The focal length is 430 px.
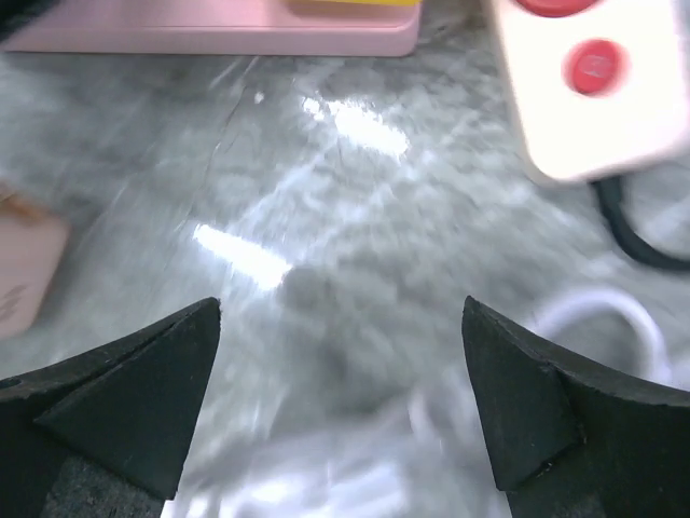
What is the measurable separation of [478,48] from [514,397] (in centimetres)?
12.9

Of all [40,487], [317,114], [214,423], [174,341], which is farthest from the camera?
[214,423]

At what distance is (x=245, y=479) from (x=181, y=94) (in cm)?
17.6

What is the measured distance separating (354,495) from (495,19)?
19.3 centimetres

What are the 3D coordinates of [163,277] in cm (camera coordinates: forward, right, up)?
(19.3, -8.7, -1.0)

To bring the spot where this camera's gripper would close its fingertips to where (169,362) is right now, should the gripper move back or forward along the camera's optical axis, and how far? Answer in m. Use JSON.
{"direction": "back", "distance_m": 0.038}

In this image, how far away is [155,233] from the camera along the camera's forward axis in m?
0.192

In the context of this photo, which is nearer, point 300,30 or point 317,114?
point 300,30

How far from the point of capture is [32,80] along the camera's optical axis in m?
0.198

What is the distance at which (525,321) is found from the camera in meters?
0.166

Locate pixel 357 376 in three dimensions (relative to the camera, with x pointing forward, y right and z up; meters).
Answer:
(0.180, 0.002, -0.051)

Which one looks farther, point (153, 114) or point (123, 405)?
point (153, 114)

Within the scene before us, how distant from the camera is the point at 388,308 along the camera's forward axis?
0.574 ft

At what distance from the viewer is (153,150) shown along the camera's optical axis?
0.621 feet

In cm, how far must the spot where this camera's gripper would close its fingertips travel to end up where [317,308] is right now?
3.3

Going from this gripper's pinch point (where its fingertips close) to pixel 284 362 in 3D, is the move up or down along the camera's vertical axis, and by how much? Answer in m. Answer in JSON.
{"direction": "down", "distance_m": 0.028}

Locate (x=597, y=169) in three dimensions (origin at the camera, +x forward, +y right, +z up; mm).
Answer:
(131, 76, 27)

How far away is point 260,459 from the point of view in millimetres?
191

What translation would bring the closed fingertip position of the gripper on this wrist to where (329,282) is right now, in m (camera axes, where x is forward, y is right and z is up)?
(0.030, -0.005, 0.008)

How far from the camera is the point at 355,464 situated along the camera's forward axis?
0.183 m

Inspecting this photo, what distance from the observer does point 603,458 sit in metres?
0.064

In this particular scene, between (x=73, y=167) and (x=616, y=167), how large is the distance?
22.4cm

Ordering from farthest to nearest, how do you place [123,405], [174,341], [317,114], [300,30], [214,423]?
[214,423] > [317,114] > [300,30] > [174,341] > [123,405]

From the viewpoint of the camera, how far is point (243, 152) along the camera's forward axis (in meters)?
0.182

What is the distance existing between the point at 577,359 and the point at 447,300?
80 millimetres

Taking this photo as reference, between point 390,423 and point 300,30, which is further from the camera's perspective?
point 390,423
